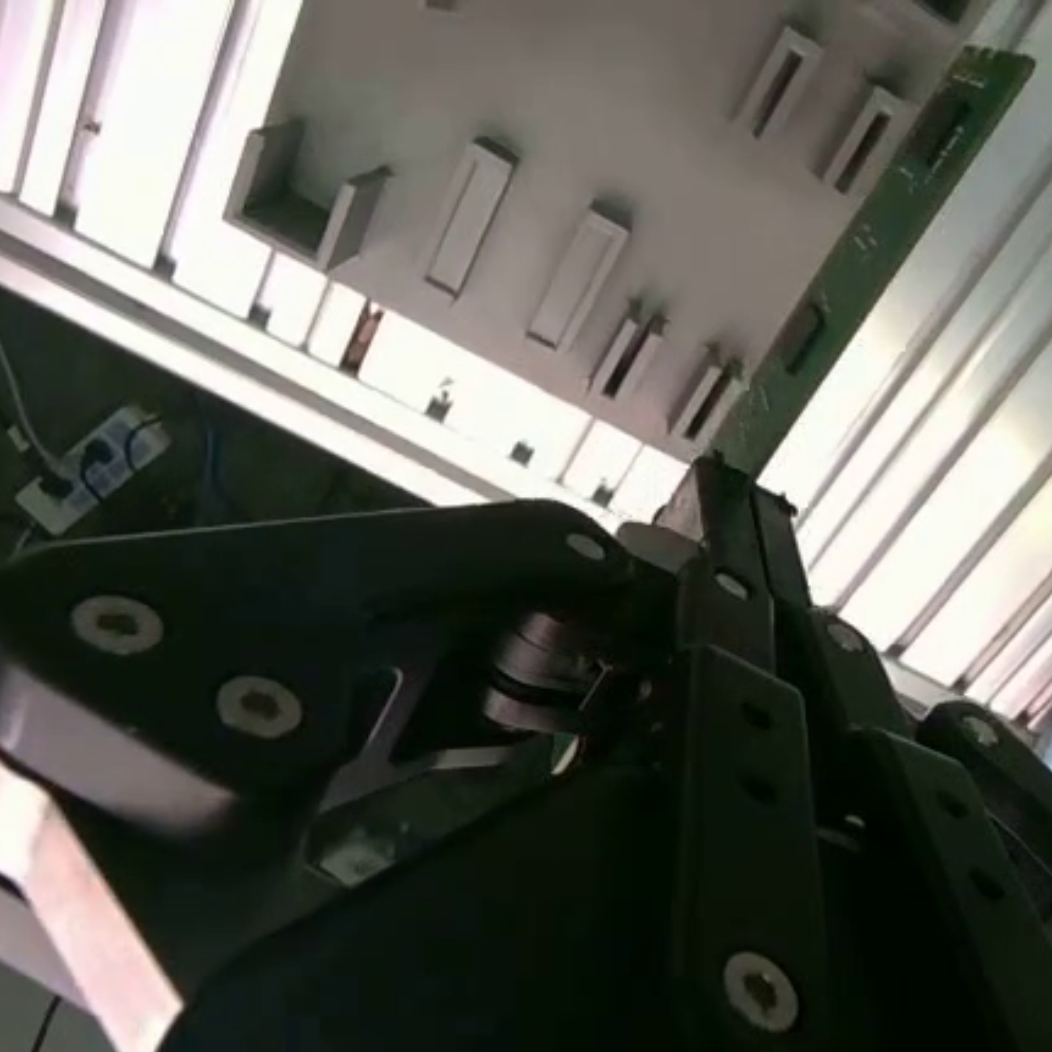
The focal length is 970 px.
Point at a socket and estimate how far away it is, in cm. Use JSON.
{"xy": [54, 513], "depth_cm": 131.7}
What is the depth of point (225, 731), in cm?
7.1
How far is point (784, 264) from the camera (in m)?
0.37
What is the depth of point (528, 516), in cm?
11.7
